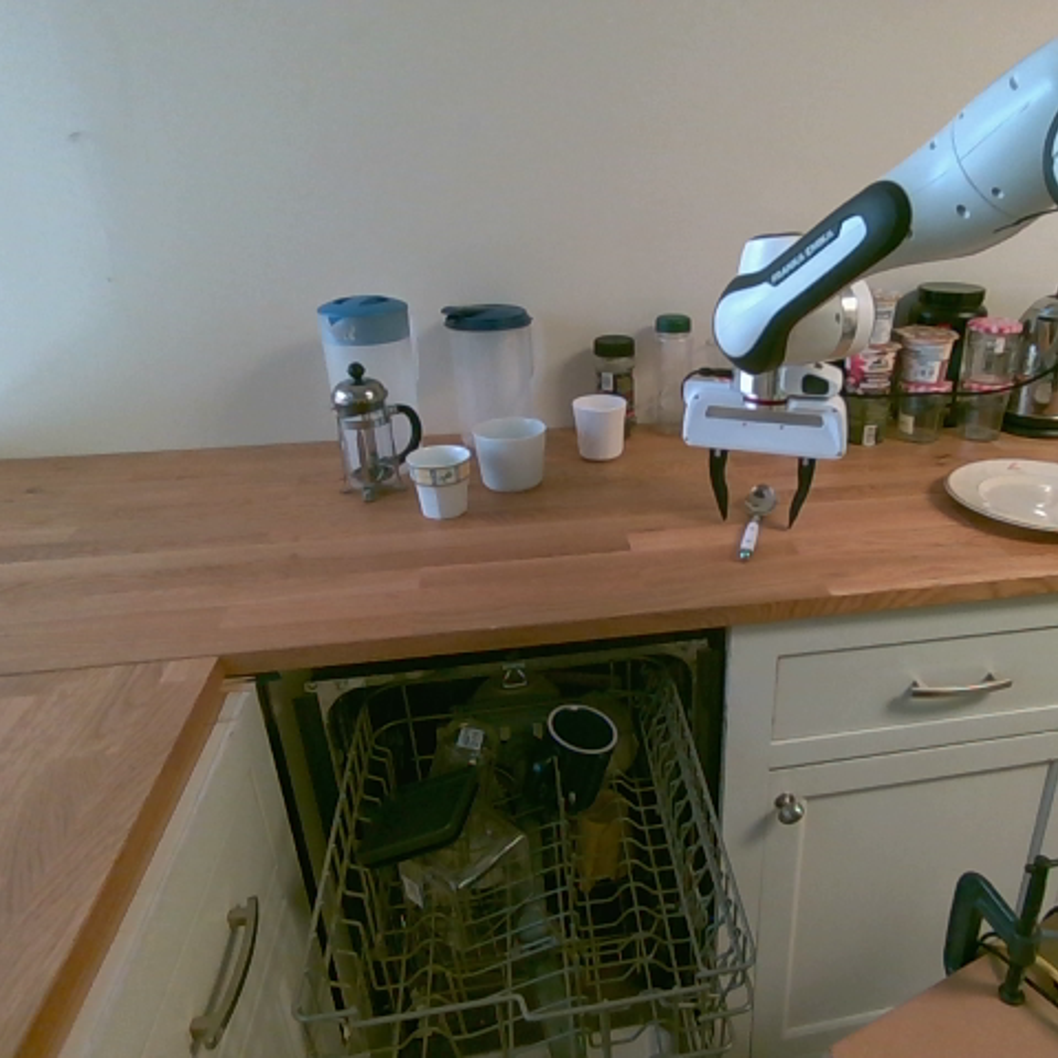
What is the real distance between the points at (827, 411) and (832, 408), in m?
0.007
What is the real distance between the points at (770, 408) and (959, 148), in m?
0.398
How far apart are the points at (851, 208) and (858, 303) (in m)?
0.163
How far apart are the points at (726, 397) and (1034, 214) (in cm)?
42.2
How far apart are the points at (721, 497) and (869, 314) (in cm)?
30.2
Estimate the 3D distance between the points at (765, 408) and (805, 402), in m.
0.051
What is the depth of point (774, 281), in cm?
83.9
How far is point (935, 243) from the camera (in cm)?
74.7
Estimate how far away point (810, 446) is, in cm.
105.5
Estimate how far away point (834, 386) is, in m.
1.008
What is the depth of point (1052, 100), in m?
0.637
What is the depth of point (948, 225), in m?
0.732
